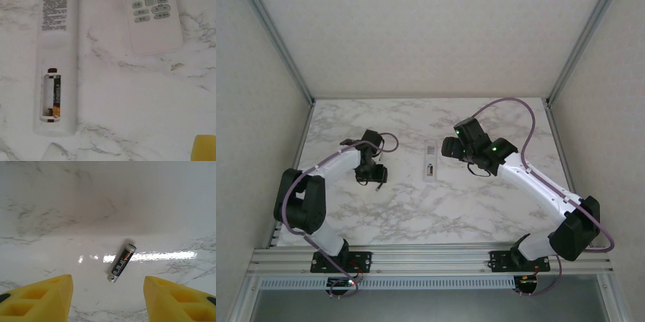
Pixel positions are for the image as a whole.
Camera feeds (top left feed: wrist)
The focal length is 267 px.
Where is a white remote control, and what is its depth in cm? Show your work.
Pixel: (55, 36)
Edges: (36, 57), (77, 57)
Span in the image = 77 - 36 = 41 px
Actual span ~ 4.9 cm
Distance = focal length * actual span / span in the image = 267 * 4.9 / 41 = 31.9 cm
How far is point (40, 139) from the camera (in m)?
0.314
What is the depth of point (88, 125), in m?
0.300
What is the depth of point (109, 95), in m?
0.300
